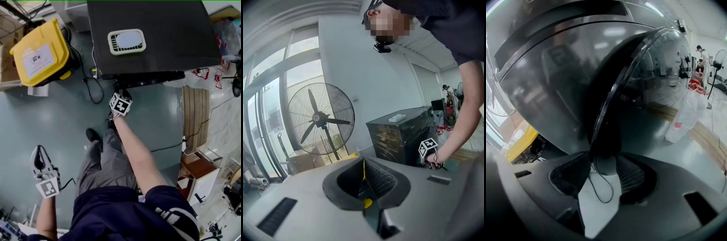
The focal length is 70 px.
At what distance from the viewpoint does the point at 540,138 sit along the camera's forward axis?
0.942 ft

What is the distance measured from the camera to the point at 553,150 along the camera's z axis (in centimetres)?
37.5

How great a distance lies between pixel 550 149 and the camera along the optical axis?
13.82 inches

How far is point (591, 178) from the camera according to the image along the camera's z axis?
0.52 metres

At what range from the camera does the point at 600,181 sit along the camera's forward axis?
49.3 centimetres

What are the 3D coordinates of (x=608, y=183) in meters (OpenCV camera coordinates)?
(0.017, 0.512, 0.476)

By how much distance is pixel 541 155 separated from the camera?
331 millimetres

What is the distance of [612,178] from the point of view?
493 mm

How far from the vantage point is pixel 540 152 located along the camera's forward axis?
11.47 inches

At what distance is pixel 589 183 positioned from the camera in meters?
0.49
